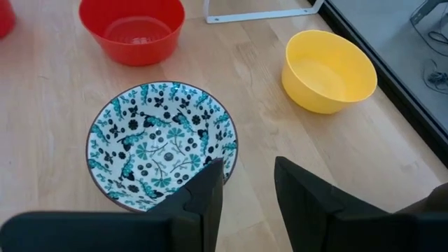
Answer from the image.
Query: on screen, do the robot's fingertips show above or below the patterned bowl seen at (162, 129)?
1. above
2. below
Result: 2
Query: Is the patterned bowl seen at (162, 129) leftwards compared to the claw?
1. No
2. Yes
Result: 2
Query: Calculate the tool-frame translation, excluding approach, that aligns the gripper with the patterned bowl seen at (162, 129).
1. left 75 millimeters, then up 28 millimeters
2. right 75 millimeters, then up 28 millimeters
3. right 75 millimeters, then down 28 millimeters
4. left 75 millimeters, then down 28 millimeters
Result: 4
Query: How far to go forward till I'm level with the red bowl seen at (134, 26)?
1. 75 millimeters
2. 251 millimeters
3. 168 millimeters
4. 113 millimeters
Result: 2
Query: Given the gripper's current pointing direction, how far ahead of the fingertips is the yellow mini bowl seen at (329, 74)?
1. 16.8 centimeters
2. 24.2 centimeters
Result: 2
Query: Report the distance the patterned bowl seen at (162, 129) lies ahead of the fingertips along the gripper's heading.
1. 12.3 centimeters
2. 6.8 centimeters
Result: 1
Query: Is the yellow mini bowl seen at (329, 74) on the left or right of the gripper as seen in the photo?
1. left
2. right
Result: 2
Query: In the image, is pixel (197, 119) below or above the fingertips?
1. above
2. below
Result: 1
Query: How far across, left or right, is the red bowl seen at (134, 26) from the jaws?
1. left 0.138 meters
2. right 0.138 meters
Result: 1
